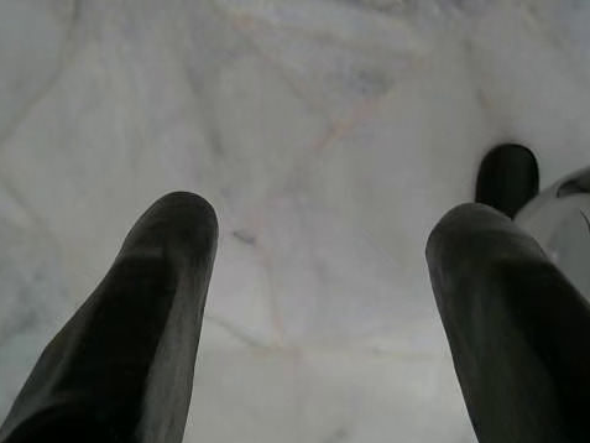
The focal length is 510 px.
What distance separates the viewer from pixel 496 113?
0.588m

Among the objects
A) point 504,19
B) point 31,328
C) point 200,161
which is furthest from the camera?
point 31,328

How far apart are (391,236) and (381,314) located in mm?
104

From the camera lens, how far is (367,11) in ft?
1.926

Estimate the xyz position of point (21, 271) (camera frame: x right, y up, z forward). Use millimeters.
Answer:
(-403, -73, 730)

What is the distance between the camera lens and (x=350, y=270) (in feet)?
2.128

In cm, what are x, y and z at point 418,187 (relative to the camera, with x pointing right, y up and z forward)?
(15.2, 4.3, 61.7)

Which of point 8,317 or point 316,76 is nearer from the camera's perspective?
point 316,76

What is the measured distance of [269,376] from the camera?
27.20 inches

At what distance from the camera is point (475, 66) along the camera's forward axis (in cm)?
58.2

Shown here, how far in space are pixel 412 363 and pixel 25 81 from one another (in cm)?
64.7

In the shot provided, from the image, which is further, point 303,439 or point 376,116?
point 303,439

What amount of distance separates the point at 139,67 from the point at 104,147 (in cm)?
11.8

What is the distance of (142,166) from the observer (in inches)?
26.21

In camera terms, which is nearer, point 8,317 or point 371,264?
point 371,264

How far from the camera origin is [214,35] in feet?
2.032

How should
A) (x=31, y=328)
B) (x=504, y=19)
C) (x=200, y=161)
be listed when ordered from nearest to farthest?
(x=504, y=19) < (x=200, y=161) < (x=31, y=328)

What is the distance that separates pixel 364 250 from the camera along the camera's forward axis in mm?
641

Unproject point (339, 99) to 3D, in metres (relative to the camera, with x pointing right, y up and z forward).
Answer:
(0.054, 0.150, 0.611)

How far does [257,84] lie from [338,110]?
106mm

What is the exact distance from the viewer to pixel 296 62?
0.611m

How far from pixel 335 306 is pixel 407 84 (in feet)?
0.962

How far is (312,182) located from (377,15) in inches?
8.46
